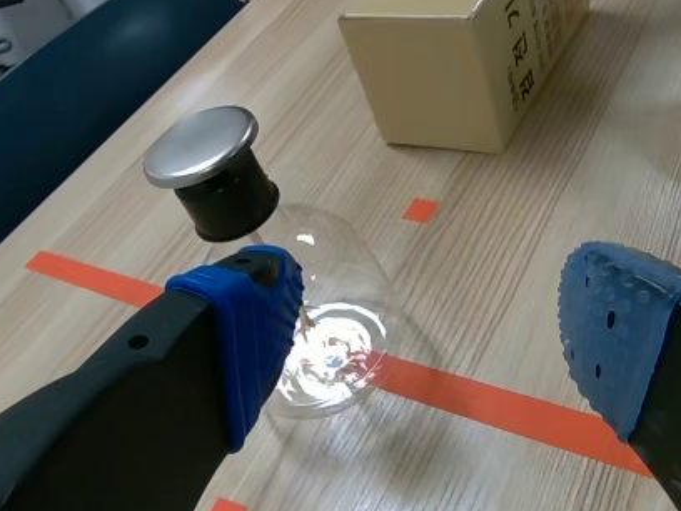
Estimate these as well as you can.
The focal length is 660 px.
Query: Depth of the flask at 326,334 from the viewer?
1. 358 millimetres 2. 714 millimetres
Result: 1
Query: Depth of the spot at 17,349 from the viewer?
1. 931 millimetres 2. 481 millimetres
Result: 2
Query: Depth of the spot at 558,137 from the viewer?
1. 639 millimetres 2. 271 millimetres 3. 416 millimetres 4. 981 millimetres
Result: 3
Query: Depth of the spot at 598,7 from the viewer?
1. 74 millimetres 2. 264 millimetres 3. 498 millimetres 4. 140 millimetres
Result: 3
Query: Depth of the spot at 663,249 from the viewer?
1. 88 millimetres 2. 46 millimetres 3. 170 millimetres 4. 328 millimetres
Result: 4
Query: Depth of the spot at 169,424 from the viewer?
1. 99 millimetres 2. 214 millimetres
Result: 1
